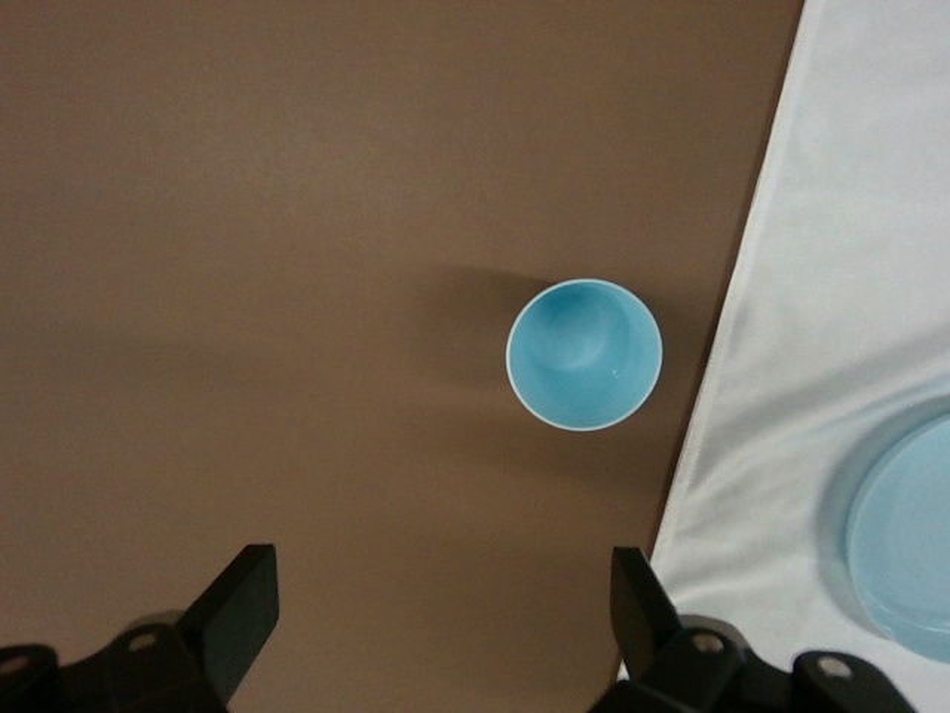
Operator: Should the gripper move right or left so that it ends up farther from the blue cup? Return JSON.
Robot: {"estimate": "left"}
Operator: In this view, are the fingertips located to the left of the blue plate seen at 898,520? Return JSON.
Robot: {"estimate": true}
Operator: Vertical direction only, in the image: which way is the blue cup from the blue plate seen at 898,520, up or down? Return JSON.
Robot: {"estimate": "up"}
